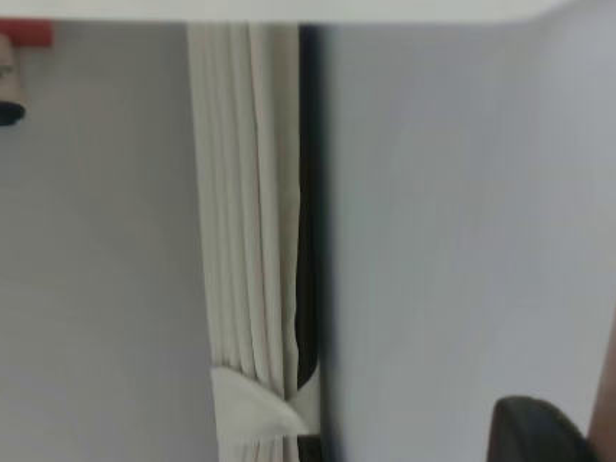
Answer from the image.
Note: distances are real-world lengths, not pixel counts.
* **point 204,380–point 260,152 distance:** 1.6 ft.
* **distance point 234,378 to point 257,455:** 0.4 ft.
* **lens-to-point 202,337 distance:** 4.7 ft.
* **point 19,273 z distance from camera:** 4.5 ft.
